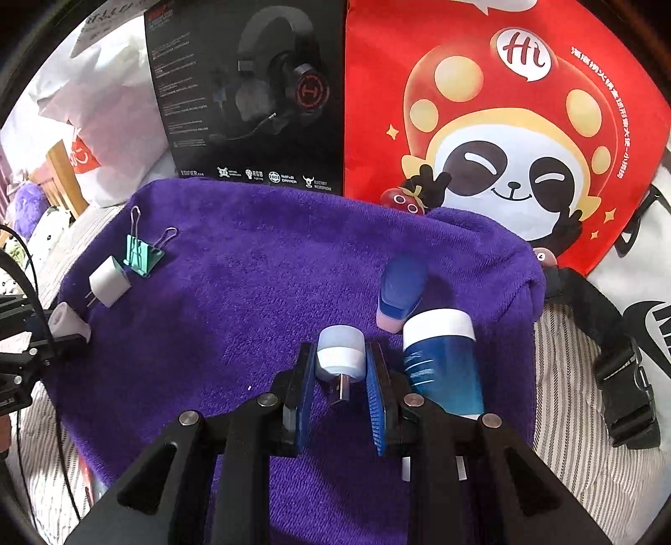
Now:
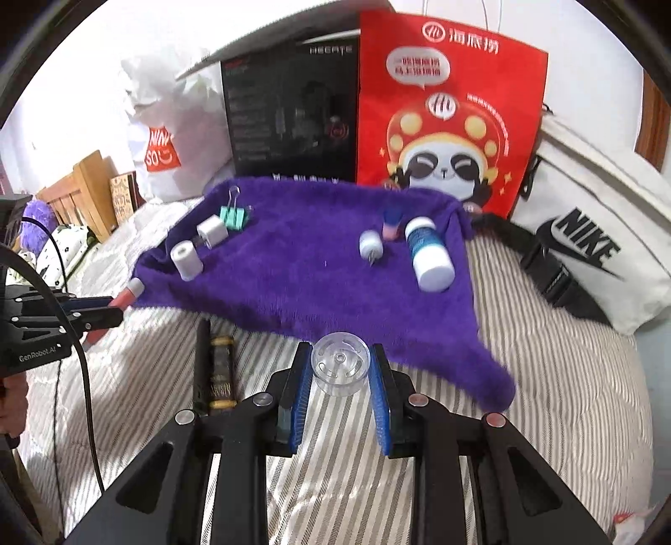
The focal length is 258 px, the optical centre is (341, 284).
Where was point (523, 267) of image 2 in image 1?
[598, 377]
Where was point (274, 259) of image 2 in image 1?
[173, 356]
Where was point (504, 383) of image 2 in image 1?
out of view
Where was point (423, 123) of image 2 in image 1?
[485, 82]
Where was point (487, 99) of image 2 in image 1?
[604, 67]
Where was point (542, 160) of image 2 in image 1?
[658, 199]
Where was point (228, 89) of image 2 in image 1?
[153, 49]
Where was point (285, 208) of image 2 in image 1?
[217, 234]
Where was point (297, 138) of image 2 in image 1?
[243, 108]
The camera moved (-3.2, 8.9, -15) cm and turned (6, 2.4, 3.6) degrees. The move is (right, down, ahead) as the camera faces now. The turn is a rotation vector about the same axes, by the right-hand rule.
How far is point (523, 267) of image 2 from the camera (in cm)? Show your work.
Match in image 1: (598, 377)
Lens distortion: too large to triangulate
Depth ~ 26.1 cm
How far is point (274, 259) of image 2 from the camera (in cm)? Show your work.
Match in image 1: (173, 356)
Lens distortion: too large to triangulate
Depth ~ 26.7 cm
